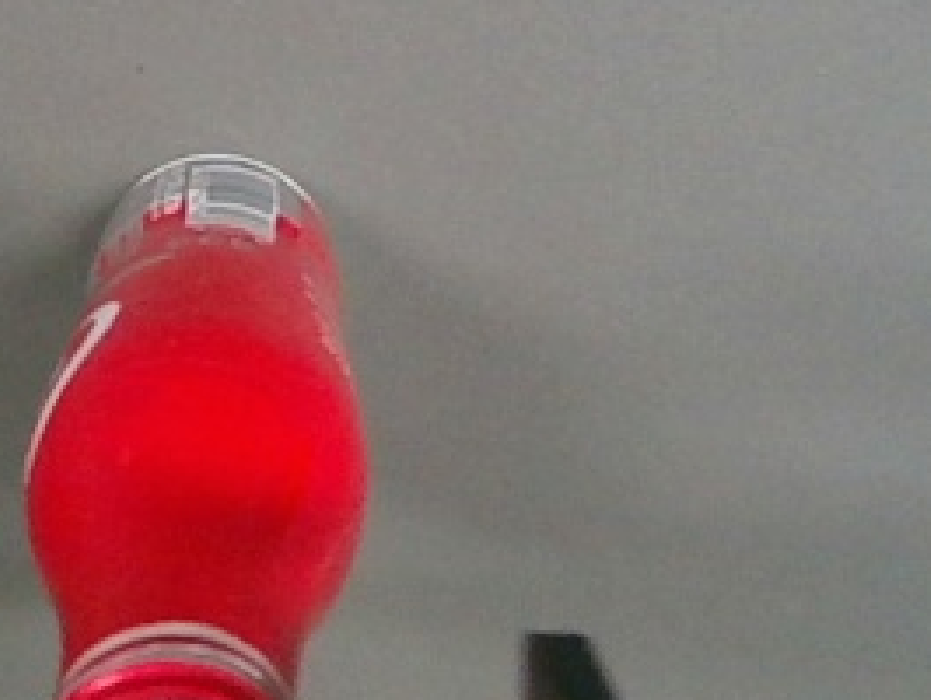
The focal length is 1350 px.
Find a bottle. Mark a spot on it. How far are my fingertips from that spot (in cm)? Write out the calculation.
Where the fingertips would meet: at (187, 682), depth ≈ 15.5 cm
Bottle: at (197, 446), depth ≈ 17.1 cm
Forward = object depth - fingertip depth = 17.1 - 15.5 = 1.6 cm
Right of the fingertips ≈ 0.0 cm
Down from the fingertips ≈ -2.5 cm
Total distance = √(forward² + right² + down²) = √(1.6² + 0.0² + (-2.5)²) = 3.0 cm
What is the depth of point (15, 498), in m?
0.317
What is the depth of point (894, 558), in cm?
33.7
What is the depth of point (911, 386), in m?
0.323
